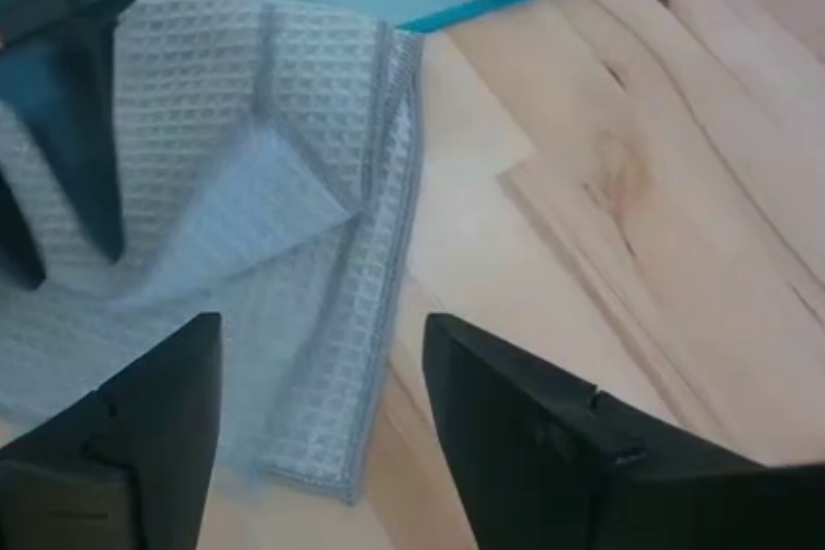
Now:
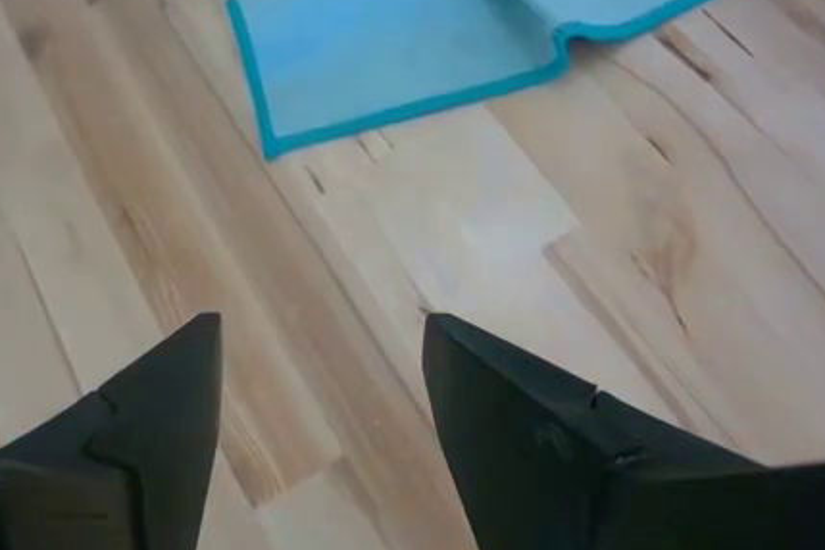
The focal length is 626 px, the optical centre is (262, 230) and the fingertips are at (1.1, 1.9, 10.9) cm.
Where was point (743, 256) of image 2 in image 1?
[693, 184]
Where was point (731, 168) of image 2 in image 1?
[687, 96]
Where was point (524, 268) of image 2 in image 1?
[477, 196]
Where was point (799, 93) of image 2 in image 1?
[756, 20]
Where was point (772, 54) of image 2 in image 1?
out of view
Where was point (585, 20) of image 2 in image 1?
out of view
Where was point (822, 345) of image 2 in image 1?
[764, 271]
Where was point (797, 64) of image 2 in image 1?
out of view
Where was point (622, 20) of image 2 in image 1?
out of view
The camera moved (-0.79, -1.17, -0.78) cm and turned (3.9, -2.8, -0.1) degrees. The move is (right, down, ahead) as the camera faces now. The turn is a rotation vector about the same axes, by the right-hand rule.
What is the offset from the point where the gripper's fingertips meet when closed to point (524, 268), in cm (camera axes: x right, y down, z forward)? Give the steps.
In image 1: (477, 196)
Lens distortion: small
With the camera's turn undone = (477, 196) rotated by (-3.9, 2.8, 0.1) degrees = (512, 239)
Shift in y = 239 - 268 = -29 px
Pixels from centre = 239 - 230 = 9 px
Depth = (focal length * move down - pixels from centre * move ahead) / shift = (626 * (-1.17) - 9 * (-0.78)) / (-29) = (-732.42 - (-7.02)) / (-29) = -725.4 / (-29) = 25.0 cm
Right of the camera = (x - centre x) * depth / focal length = (524 - 262) * 25.0 / 626 = 10.5 cm
Down from the camera = (y - centre y) * depth / focal length = (268 - 230) * 25.0 / 626 = 1.5 cm
From the fingertips = (right, down, depth) - fingertips = (10.5, 1.5, 25.0) - (1.1, 1.9, 10.9) = (9.4, -0.4, 14.1) cm
If I closed now, would that point be between the fingertips? no
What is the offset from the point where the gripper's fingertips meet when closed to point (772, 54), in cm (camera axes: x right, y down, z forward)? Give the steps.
In image 1: out of view, so can't triangulate
Depth: about 25.8 cm
Right of the camera: about 21.3 cm
Down from the camera: about -7.3 cm
From the fingertips = (right, down, depth) - fingertips = (21.3, -7.3, 25.8) - (1.1, 1.9, 10.9) = (20.2, -9.2, 14.9) cm
If I closed now, would that point be between the fingertips? no
